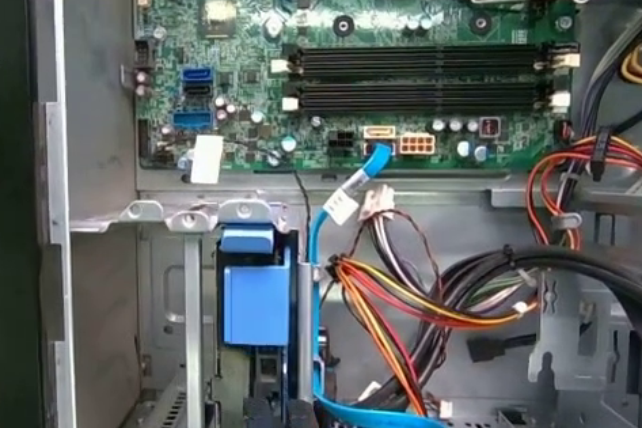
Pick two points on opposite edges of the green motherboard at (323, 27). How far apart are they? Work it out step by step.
Physical size ≈ 24.5 cm
Edges: (136, 27), (574, 27)
Size in the image = 574 − 136 = 438 px
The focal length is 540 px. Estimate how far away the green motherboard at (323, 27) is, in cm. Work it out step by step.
Distance from the camera = focal length × physical size / size in the image = 540 × 24.5 / 438 = 30.2 cm
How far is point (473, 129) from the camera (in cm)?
29.1
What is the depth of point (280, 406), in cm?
18.3
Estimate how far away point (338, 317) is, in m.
0.33
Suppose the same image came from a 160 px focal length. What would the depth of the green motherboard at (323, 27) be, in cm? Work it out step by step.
Distance from the camera = focal length × physical size / size in the image = 160 × 24.5 / 438 = 8.9 cm
